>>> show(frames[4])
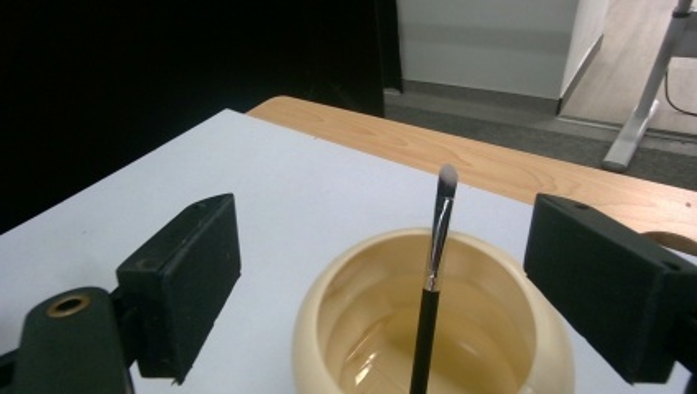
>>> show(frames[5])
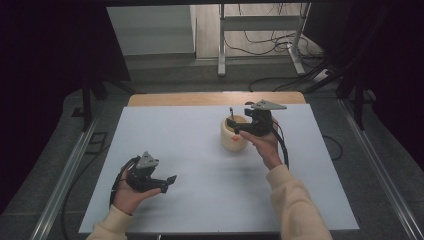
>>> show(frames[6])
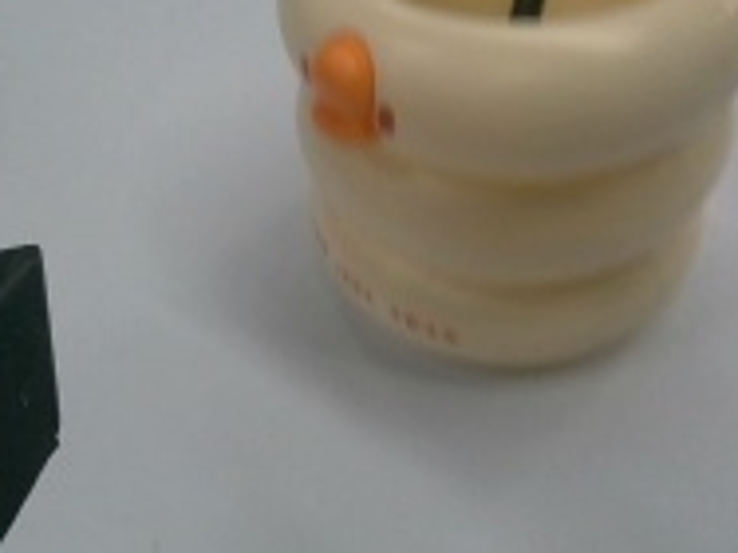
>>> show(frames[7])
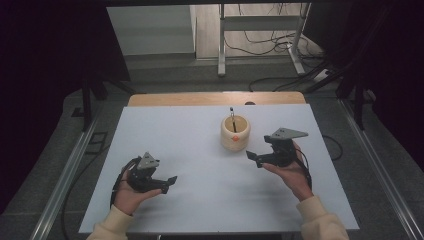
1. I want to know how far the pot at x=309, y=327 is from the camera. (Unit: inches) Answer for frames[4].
5.3 inches
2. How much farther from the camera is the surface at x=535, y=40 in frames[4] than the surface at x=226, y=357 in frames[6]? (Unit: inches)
45.7 inches
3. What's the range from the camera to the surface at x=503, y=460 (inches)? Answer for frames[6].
8.2 inches
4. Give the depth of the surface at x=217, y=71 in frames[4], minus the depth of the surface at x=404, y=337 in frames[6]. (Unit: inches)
28.9 inches
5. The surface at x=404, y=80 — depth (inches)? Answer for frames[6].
6.2 inches
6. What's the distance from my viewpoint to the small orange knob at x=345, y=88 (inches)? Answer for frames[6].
6.3 inches
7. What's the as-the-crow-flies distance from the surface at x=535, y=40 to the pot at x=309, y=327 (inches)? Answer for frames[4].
63.3 inches
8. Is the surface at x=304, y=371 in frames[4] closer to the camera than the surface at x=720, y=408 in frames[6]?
Yes
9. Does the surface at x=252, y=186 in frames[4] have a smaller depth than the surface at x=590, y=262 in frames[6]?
No
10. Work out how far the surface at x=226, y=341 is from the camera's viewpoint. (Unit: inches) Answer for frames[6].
9.2 inches
